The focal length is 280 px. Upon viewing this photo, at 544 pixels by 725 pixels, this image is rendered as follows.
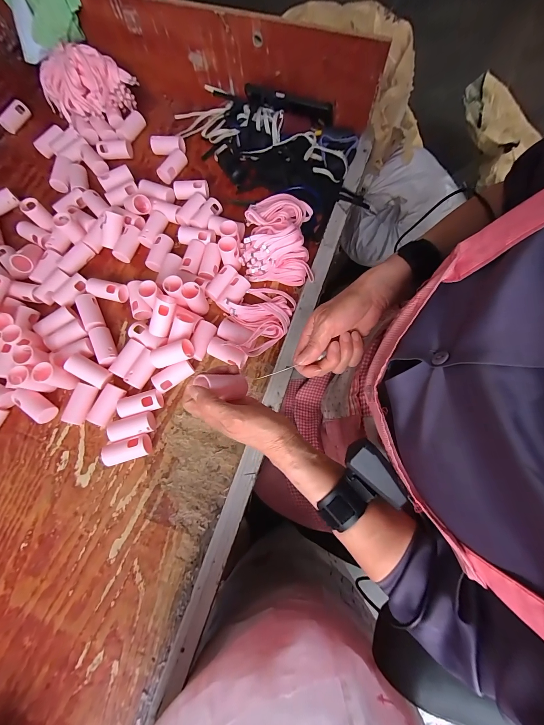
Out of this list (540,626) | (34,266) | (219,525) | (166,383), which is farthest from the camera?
(34,266)

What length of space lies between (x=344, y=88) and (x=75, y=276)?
23.31 inches

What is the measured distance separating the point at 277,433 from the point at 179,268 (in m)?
0.354

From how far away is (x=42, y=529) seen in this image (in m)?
0.407

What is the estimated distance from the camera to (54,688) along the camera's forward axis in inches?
13.97

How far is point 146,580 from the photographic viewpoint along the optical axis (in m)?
0.384

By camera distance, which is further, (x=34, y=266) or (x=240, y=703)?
(x=34, y=266)

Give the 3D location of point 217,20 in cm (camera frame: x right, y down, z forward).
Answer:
(-9.5, -59.1, 48.4)

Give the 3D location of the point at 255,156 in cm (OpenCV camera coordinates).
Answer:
(-3.3, -40.8, 55.5)

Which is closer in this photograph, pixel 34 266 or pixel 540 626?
pixel 540 626

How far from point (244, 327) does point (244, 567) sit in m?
0.520

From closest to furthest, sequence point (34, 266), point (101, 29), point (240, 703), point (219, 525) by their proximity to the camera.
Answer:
point (240, 703), point (219, 525), point (34, 266), point (101, 29)

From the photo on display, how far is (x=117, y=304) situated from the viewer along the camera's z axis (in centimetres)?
50.0

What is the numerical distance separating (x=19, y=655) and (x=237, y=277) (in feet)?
1.980

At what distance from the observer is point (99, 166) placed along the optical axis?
1.844ft

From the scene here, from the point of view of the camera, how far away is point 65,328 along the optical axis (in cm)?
46.4

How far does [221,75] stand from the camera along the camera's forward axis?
0.566m

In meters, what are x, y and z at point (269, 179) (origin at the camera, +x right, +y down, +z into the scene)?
(-0.004, -0.359, 0.550)

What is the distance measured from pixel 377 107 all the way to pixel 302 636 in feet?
2.942

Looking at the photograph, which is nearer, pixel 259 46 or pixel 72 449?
pixel 72 449

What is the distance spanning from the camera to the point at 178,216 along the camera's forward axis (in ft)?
1.695

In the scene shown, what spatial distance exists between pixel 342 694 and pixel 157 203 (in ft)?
2.311

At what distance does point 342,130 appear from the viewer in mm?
559
